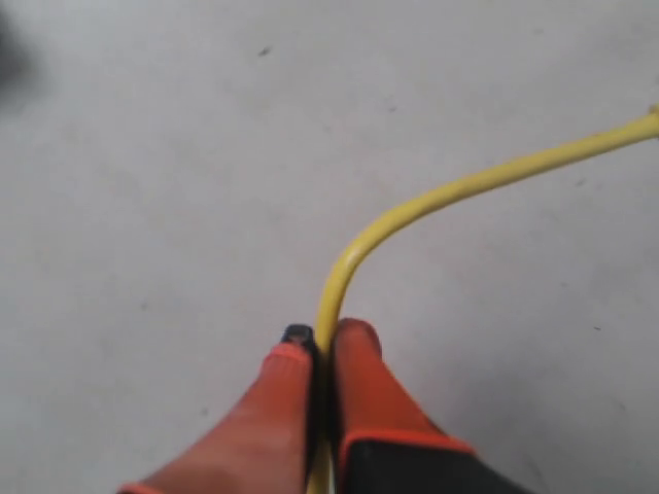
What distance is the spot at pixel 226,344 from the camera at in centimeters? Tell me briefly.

19.6 cm or so.

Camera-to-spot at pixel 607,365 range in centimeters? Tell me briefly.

19.1 cm.

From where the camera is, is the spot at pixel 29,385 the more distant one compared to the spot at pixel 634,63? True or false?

true

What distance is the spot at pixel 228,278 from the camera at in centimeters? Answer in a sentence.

The spot at pixel 228,278 sits about 19.1 cm away.

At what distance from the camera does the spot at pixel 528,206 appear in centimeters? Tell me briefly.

18.1 cm.

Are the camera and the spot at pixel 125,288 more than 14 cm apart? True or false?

true

